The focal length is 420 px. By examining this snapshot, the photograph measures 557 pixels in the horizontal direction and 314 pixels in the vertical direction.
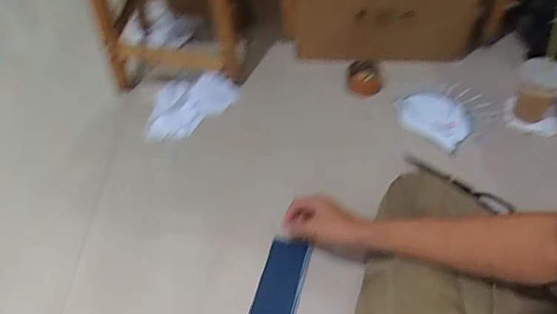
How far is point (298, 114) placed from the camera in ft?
3.383

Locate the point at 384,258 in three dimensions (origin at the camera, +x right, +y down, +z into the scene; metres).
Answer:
(0.150, 0.144, 0.601)

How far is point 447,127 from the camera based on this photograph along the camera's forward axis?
0.911 metres

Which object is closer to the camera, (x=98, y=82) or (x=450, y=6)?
(x=98, y=82)

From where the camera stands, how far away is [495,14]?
1.071 metres

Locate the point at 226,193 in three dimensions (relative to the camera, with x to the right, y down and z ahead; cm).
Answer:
(-14.4, 10.1, 116.6)

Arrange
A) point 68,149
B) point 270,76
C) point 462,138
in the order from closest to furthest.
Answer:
point 462,138, point 270,76, point 68,149

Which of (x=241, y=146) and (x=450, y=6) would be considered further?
(x=450, y=6)

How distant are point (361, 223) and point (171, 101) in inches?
23.90

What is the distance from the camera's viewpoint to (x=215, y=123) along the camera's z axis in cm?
100.6

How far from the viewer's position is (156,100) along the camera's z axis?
101.3 centimetres

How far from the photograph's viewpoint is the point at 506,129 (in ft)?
2.990

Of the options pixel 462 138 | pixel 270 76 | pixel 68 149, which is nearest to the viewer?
pixel 462 138

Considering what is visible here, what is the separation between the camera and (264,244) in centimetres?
81.8

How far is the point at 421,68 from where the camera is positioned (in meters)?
1.075

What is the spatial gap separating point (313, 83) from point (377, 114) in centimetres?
17.5

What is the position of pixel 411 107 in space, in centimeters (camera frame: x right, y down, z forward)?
(30.3, -11.4, 96.3)

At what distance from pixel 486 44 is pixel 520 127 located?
33.7cm

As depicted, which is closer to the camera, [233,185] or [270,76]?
[270,76]

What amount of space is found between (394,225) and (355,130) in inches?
20.40

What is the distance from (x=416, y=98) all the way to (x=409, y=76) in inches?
2.88

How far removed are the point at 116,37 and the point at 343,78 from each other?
0.556 meters

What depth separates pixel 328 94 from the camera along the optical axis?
1.002 metres
